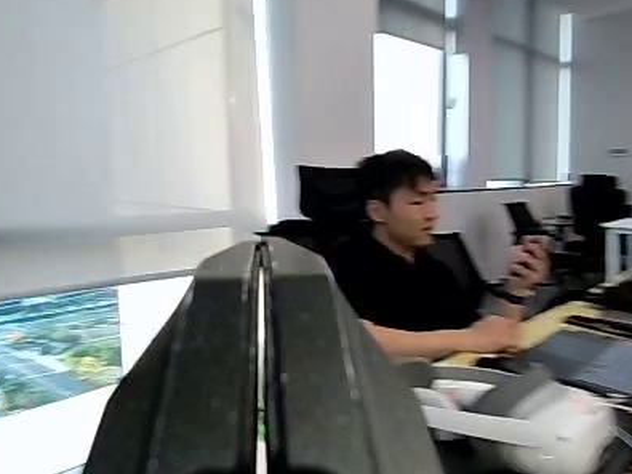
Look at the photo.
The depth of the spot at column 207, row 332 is 0.067 m.
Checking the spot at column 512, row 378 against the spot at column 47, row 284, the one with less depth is the spot at column 512, row 378.
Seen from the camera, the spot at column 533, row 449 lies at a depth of 0.584 m.
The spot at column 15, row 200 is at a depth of 1.263 m.
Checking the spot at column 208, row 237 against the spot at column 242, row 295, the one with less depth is the spot at column 242, row 295.
